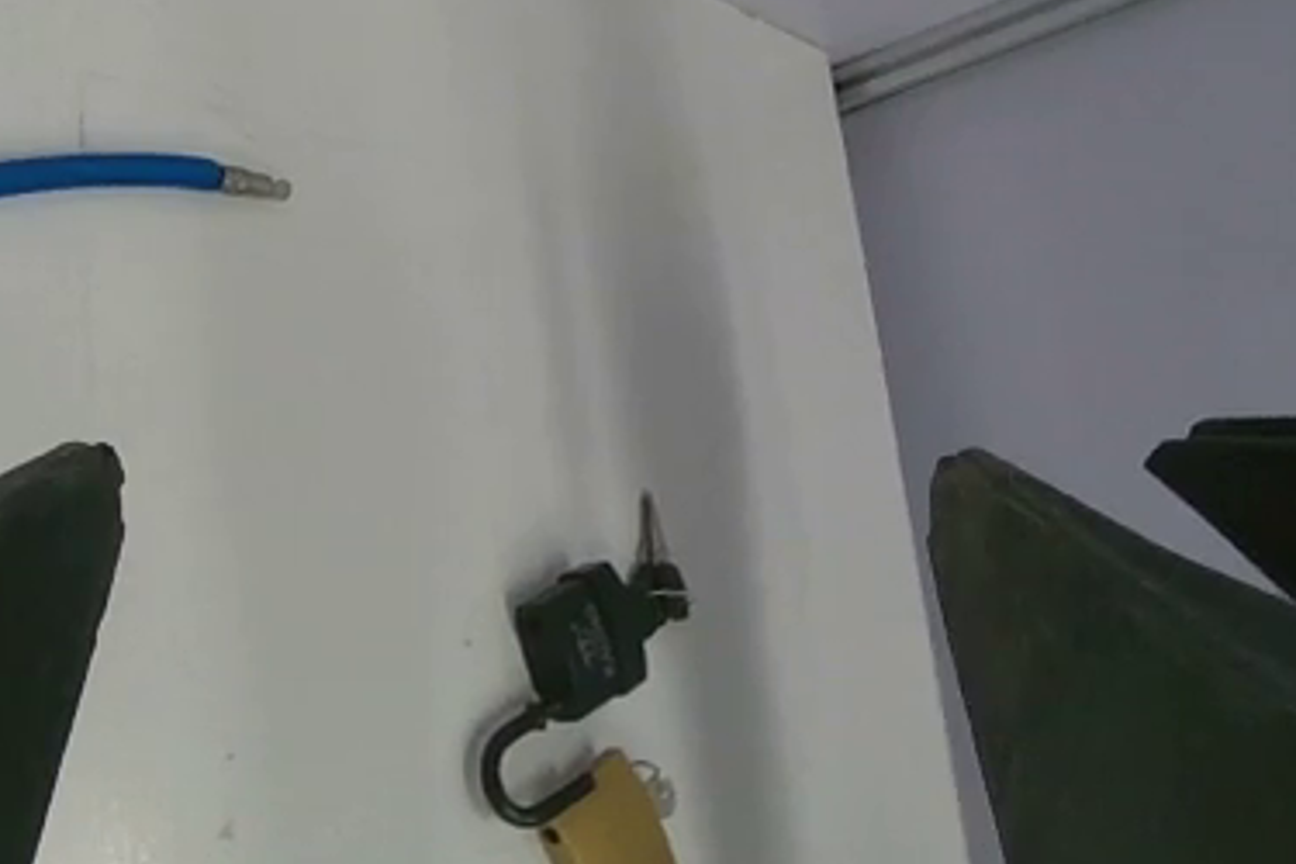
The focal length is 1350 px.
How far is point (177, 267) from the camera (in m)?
0.489
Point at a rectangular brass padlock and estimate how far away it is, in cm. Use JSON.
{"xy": [606, 844], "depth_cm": 55.7}
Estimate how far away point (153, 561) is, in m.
0.452
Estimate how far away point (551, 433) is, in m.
0.622
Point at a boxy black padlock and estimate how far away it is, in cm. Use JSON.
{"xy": [585, 627], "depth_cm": 57.0}
